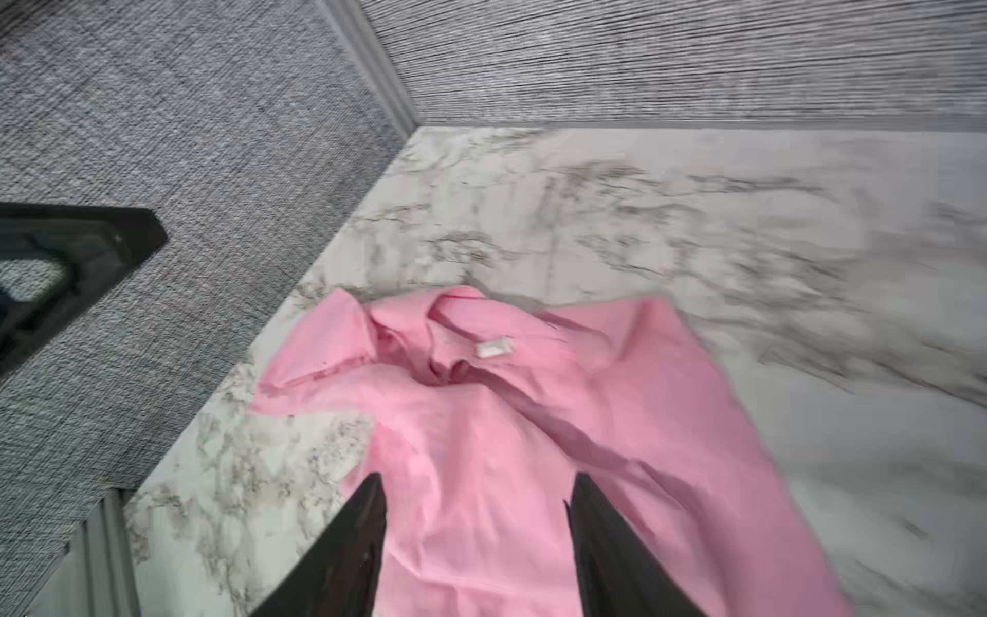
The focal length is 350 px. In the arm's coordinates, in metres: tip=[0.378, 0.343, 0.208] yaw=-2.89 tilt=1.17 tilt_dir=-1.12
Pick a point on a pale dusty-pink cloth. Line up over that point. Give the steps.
Pale dusty-pink cloth: pixel (608, 399)
Where the gripper would land: (594, 545)
Gap right in the image ~ 0.030 m
Gap up in the image ~ 0.089 m
Image right, in the arm's axes = (cos(yaw), sin(yaw)) = (cos(-2.89), sin(-2.89)) = (-0.969, -0.249)
Image up, in the arm's axes = (-sin(yaw), cos(yaw)) = (0.249, -0.969)
Move = gap right * image right + gap up * image up = 0.030 * (-0.969, -0.249) + 0.089 * (0.249, -0.969) = (-0.007, -0.094) m
Goal = tip + move = (0.378, 0.343) + (-0.007, -0.094) = (0.371, 0.249) m
Distance to move = sqrt((-0.007)**2 + (-0.094)**2) = 0.094 m
Lined up to begin with (within 0.02 m)? 0.094 >= 0.02, so no
